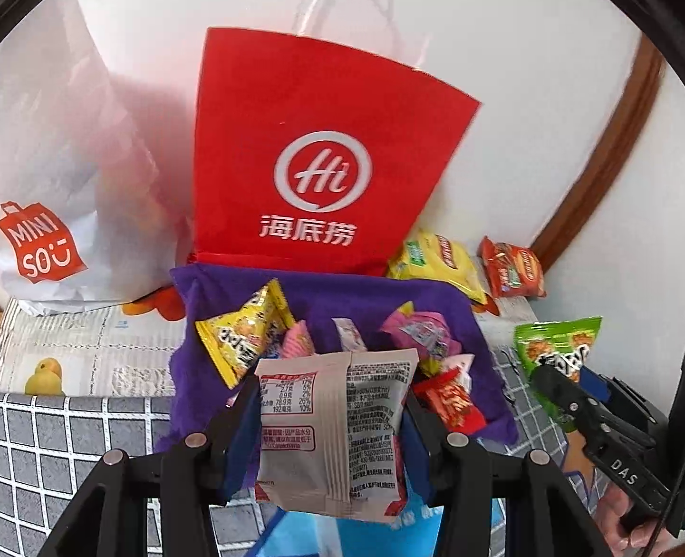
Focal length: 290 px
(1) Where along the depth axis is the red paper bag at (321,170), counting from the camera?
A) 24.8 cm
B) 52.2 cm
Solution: A) 24.8 cm
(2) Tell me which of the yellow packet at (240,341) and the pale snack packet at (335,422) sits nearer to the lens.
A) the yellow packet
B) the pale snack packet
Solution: B) the pale snack packet
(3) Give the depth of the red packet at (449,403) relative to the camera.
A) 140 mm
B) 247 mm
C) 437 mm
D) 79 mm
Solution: B) 247 mm
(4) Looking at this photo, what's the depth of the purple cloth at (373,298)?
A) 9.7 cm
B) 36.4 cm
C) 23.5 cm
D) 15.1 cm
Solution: B) 36.4 cm
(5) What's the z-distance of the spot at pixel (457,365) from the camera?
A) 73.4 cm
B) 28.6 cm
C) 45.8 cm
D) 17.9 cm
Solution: B) 28.6 cm
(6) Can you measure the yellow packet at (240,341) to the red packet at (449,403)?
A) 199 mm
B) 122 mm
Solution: A) 199 mm
